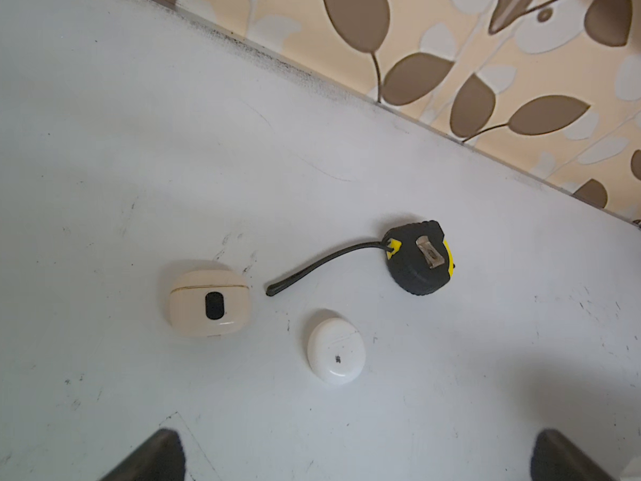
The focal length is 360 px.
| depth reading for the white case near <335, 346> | 282 mm |
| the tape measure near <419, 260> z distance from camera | 343 mm |
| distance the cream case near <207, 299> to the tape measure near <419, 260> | 196 mm |
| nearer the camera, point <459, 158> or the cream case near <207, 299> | the cream case near <207, 299> |
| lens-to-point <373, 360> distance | 310 mm |
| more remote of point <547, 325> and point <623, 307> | point <623, 307> |
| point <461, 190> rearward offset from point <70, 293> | 224 mm |
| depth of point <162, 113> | 349 mm |
